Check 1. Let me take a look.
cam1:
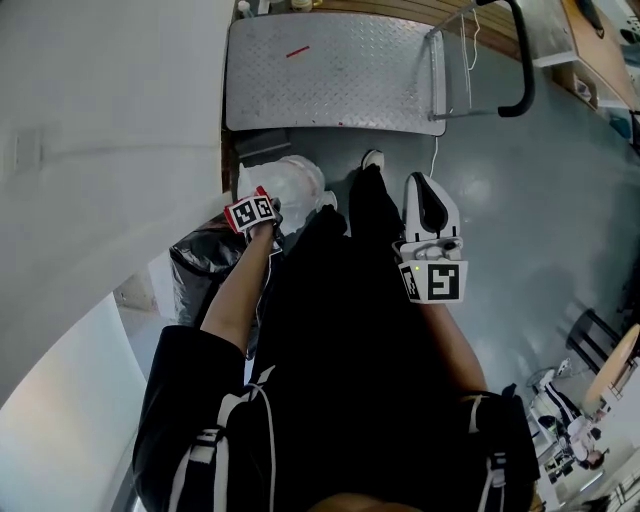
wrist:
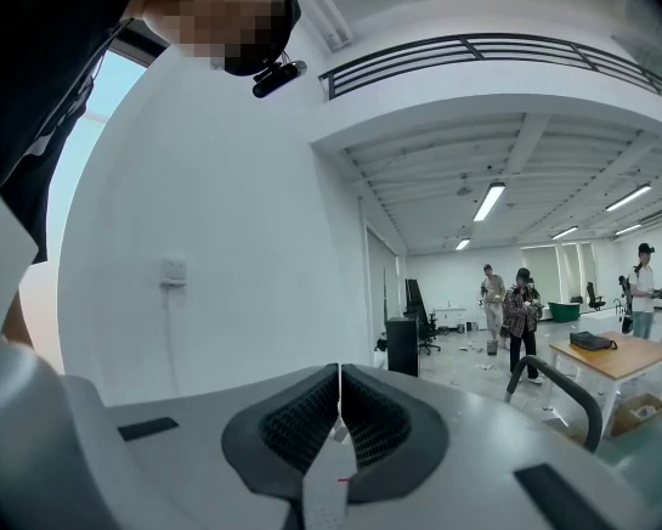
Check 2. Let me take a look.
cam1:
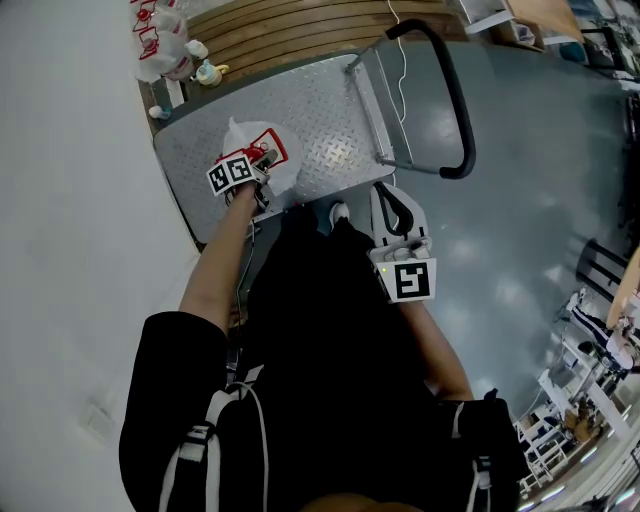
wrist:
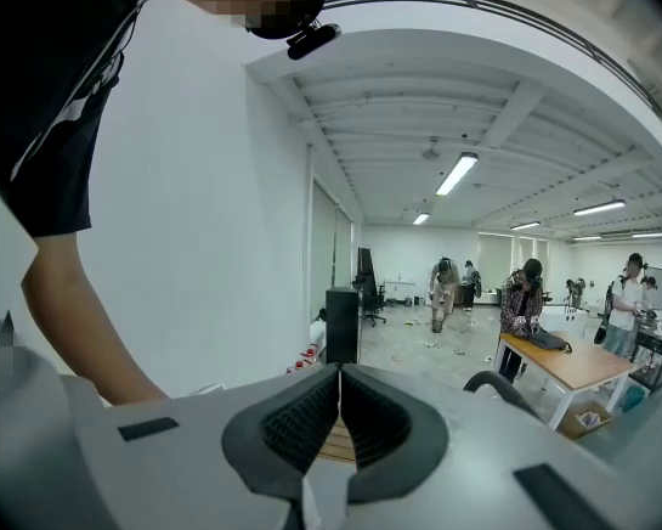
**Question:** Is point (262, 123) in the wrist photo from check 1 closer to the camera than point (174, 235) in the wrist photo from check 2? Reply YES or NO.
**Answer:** NO

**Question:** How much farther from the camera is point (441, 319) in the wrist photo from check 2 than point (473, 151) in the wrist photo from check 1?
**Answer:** 1.8 m

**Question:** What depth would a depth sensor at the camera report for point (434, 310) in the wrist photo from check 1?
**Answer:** 4.9 m

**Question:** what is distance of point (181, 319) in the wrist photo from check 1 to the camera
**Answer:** 0.5 m

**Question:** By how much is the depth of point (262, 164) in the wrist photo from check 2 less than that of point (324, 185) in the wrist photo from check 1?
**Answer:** 0.4 m

